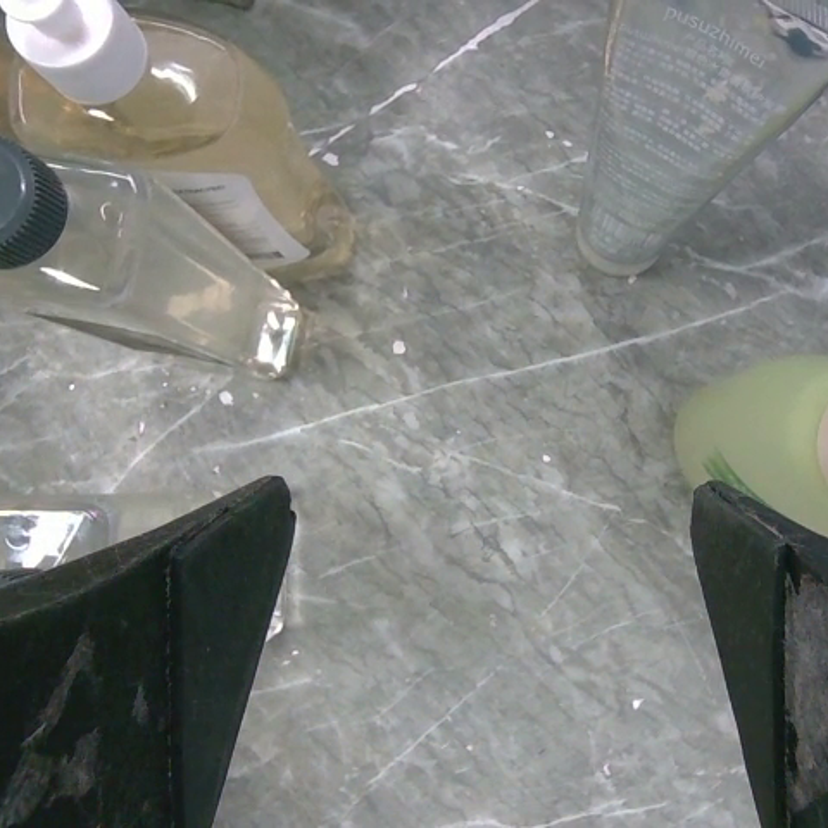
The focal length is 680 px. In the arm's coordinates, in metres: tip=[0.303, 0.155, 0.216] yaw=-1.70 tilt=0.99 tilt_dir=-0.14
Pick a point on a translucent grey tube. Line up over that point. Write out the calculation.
Translucent grey tube: pixel (708, 78)
Spot straight below the gripper: (504, 484)
Error right in the picture ≈ 0.064 m
Error up in the picture ≈ 0.127 m
Picture right, in the arm's axes = (cos(yaw), sin(yaw)) = (cos(-1.70), sin(-1.70)) = (-0.129, -0.992)
Picture up, in the arm's axes = (-sin(yaw), cos(yaw)) = (0.992, -0.129)
Move = error right × picture right + error up × picture up = 0.064 × (-0.129, -0.992) + 0.127 × (0.992, -0.129) = (0.118, -0.080) m
New position = tip + move = (0.303, 0.155) + (0.118, -0.080) = (0.421, 0.075) m
Distance to move = √(0.118² + (-0.080)²) = 0.143 m
Lined up before moving (within 0.02 m)? 0.143 ≥ 0.02, so no
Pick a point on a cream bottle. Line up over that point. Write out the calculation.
Cream bottle: pixel (149, 94)
Spot straight below the gripper: (504, 484)
Error right in the picture ≈ -0.111 m
Error up in the picture ≈ 0.121 m
Picture right, in the arm's axes = (cos(yaw), sin(yaw)) = (cos(-1.70), sin(-1.70)) = (-0.129, -0.992)
Picture up, in the arm's axes = (-sin(yaw), cos(yaw)) = (0.992, -0.129)
Move = error right × picture right + error up × picture up = -0.111 × (-0.129, -0.992) + 0.121 × (0.992, -0.129) = (0.134, 0.095) m
New position = tip + move = (0.303, 0.155) + (0.134, 0.095) = (0.437, 0.250) m
Distance to move = √(0.134² + 0.095²) = 0.164 m
Lined up before moving (within 0.02 m)? 0.164 ≥ 0.02, so no
